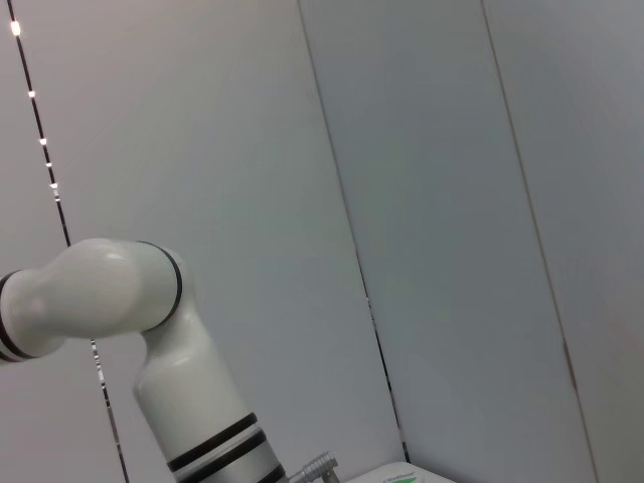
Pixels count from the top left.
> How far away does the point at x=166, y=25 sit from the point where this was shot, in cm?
around 86cm
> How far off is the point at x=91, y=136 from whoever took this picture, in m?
around 0.81m
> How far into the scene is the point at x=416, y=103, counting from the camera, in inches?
around 29in
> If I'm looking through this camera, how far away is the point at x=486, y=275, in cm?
around 68cm
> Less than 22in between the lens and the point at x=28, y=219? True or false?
false
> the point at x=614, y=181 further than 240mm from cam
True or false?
true
